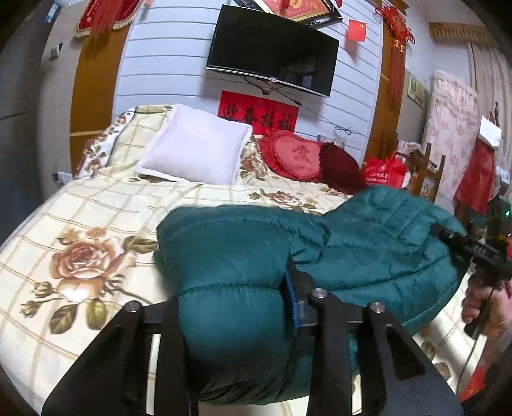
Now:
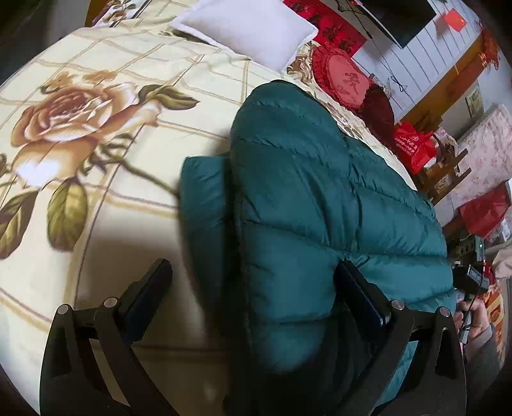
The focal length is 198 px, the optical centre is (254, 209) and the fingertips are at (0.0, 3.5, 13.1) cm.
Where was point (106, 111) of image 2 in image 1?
[106, 259]
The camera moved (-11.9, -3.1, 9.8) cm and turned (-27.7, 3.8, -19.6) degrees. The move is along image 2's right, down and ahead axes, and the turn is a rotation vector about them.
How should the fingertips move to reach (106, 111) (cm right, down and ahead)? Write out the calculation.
Same point in image 1: (106, 259)
Lens distortion: too large to triangulate
Estimated depth ~ 14.4 cm
Right of the camera ~ -15.3 cm
Down from the camera ~ -10.2 cm
Offset = (right, down, depth) - fingertips = (-15.3, -10.2, 14.4) - (0.0, 3.5, 13.1) = (-15.3, -13.7, 1.3) cm
Between the fingers? no
